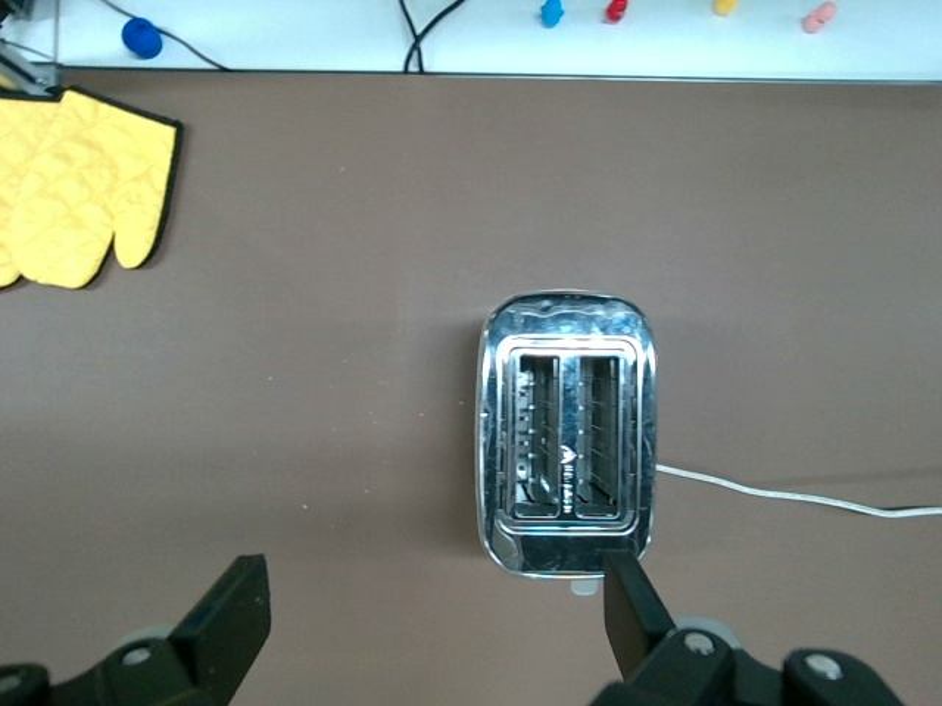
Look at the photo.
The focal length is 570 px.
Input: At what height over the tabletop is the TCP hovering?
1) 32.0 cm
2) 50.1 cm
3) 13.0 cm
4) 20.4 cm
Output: 2)
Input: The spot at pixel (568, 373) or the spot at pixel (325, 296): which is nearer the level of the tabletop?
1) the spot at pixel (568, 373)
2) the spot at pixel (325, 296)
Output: 2)
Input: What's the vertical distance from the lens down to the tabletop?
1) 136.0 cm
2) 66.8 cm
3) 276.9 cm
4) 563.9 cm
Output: 2)
